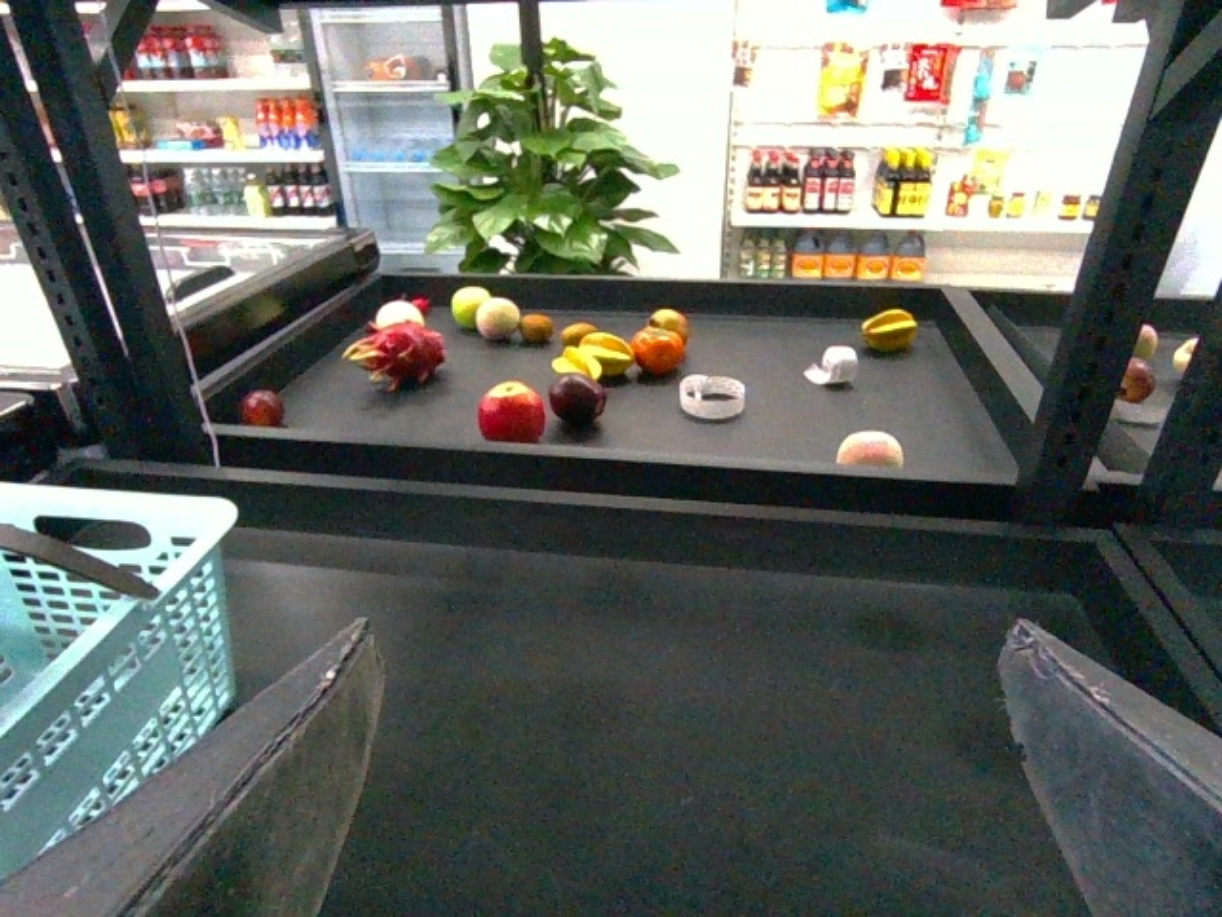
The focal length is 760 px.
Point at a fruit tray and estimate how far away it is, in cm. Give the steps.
Position in the image: (944, 400)
Edges: (237, 360), (1018, 406)
Apparent span = sqrt((1018 - 237)^2 + (406 - 360)^2) = 782 px
True span: about 118.7 cm
Distance from the camera = focal length * true span / apparent span = 760 * 118.7 / 782 = 115.4 cm
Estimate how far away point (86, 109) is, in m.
0.739
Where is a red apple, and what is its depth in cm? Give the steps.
Position in the image: (510, 405)
Edges: (478, 411), (543, 411)
Apparent span = 543 - 478 = 65 px
True span: about 9.1 cm
Distance from the camera = focal length * true span / apparent span = 760 * 9.1 / 65 = 106.4 cm
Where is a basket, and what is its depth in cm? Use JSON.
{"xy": [117, 679], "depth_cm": 50.1}
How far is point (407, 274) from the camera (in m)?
1.693
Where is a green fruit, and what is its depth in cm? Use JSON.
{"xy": [464, 304], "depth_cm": 149.6}
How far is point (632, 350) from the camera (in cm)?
130.2
